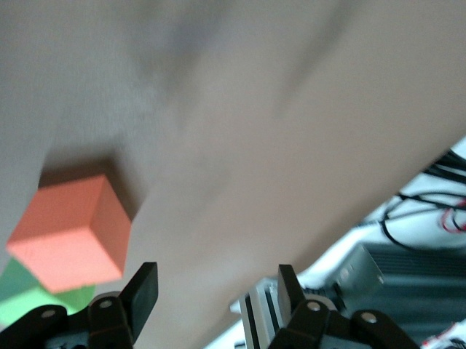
> The pink block @ 70,238 lands on which side, left or right, if the image is flipped top-to-bottom?
[A] right
[B] left
[B] left
> If the picture were flipped upside down, would the pink block @ 70,238 be below the green cube @ 23,294?
[A] no
[B] yes
[B] yes
